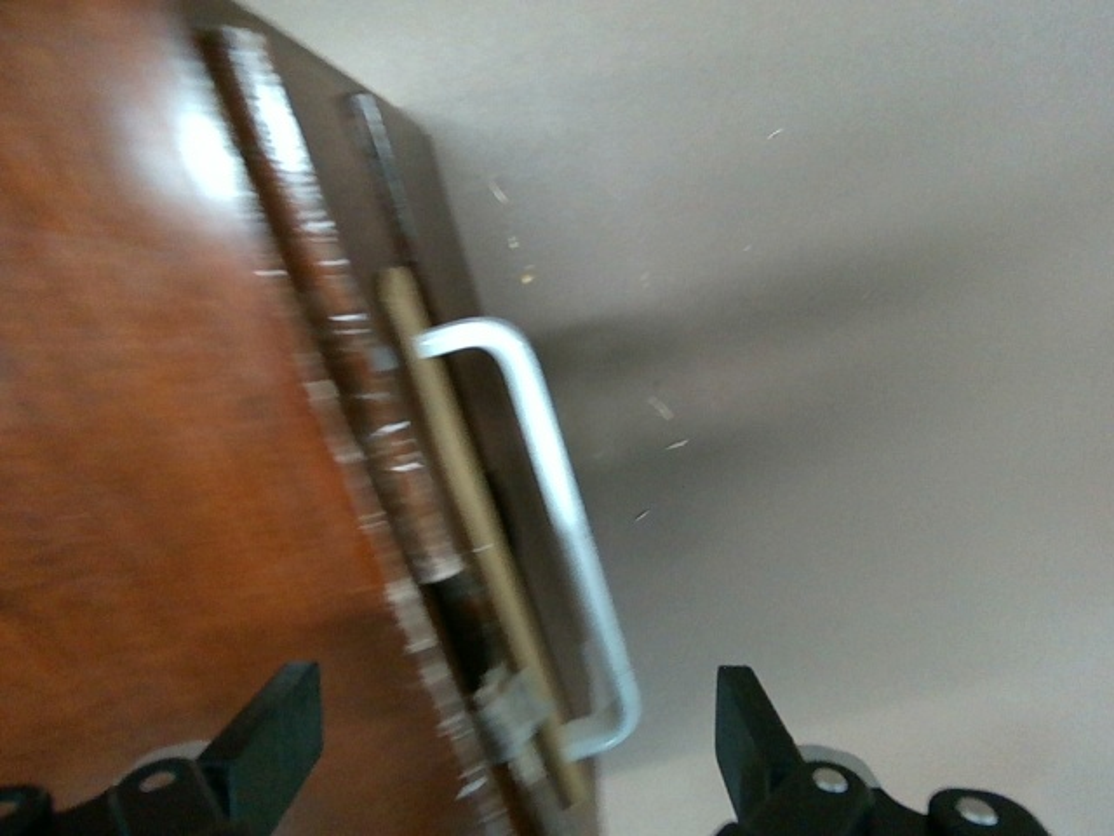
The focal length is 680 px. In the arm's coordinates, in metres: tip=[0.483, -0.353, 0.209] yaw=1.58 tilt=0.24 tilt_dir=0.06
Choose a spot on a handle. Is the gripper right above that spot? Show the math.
Handle: pixel (561, 505)
Where the gripper would land: (537, 408)
Error right in the image ≈ 0.012 m
Error up in the image ≈ 0.010 m, after correcting for the viewing angle (in raw pixels, the point is below the landing spot)
Image right, in the arm's axes = (cos(yaw), sin(yaw)) = (cos(1.58), sin(1.58)) = (-0.009, 1.000)
Image up, in the arm's axes = (-sin(yaw), cos(yaw)) = (-1.000, -0.009)
Move = error right · image right + error up · image up = 0.012 · (-0.009, 1.000) + 0.010 · (-1.000, -0.009) = (-0.010, 0.012) m
Target = tip + move = (0.483, -0.353) + (-0.010, 0.012) = (0.473, -0.341) m
Length of the move = √((-0.010)² + 0.012²) = 0.016 m
Lined up (within 0.02 m)? 0.016 < 0.02, so yes
